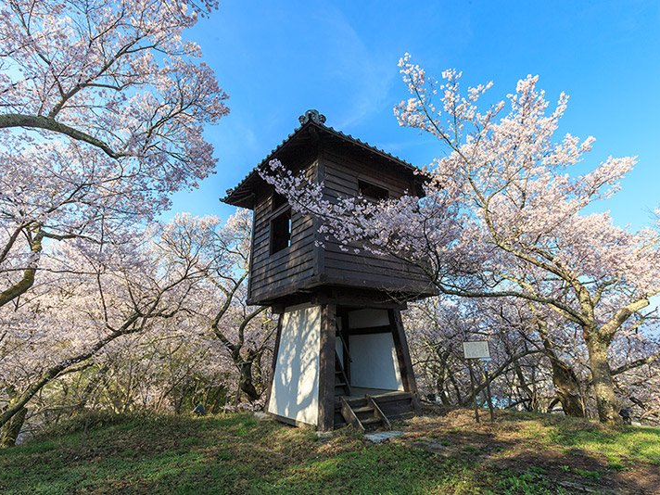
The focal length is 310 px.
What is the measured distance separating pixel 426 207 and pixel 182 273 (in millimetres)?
11014

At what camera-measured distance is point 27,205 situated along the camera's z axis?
538cm

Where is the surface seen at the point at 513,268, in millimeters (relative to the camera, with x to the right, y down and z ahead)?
(4985, 563, 8297)

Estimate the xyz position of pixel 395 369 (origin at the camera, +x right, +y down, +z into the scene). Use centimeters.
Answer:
(169, 313, 791)

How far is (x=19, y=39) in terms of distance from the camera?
4.25m

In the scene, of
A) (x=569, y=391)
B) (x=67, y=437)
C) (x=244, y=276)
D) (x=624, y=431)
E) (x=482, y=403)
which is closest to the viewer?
(x=624, y=431)

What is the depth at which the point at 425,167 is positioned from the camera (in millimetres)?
7406

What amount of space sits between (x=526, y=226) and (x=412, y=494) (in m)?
5.43

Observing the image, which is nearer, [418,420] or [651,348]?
[418,420]

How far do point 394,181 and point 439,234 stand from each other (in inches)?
111

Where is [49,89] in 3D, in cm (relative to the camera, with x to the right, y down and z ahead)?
(-421, -238, 474)

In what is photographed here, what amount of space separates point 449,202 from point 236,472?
19.0 feet

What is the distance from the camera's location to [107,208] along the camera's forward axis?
5.96m

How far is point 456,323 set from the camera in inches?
439

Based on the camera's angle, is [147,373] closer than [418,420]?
No

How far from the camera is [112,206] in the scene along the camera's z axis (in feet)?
20.2

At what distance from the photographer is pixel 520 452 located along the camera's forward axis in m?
4.37

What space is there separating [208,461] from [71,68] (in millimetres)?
6330

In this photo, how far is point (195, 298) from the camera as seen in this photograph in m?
12.3

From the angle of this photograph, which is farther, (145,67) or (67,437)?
(67,437)

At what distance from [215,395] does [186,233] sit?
7.40 meters

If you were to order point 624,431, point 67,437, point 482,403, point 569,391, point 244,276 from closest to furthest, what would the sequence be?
point 624,431 → point 67,437 → point 569,391 → point 482,403 → point 244,276

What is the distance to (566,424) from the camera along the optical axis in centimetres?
581
